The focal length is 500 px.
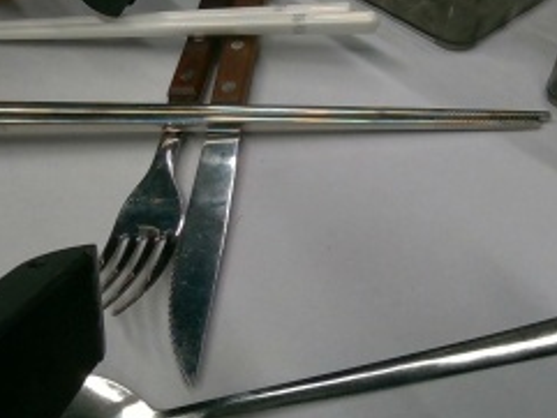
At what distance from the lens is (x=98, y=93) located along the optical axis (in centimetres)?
22.2

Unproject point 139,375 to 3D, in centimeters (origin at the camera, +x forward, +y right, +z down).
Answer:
(14.0, -3.9, 4.7)

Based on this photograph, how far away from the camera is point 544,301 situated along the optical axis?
14.4 cm

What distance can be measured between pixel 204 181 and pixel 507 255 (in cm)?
10.4

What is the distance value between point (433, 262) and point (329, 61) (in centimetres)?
11.0

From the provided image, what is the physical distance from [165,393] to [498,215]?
0.387ft

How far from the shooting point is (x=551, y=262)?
0.15 meters

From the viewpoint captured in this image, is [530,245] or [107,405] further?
[530,245]

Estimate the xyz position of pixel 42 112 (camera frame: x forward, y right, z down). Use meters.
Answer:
(0.195, -0.090, -0.037)

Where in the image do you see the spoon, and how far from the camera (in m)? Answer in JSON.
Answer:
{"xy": [287, 391], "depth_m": 0.133}

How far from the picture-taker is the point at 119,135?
0.668 feet

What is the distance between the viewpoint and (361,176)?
0.18m

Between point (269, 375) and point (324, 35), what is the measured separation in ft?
0.54

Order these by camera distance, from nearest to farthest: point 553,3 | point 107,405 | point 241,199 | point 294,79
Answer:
point 107,405 < point 241,199 < point 294,79 < point 553,3

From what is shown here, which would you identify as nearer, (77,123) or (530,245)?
(530,245)

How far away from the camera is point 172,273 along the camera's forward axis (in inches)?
6.14

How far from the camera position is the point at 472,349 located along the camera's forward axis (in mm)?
137

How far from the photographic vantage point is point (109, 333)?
0.15m
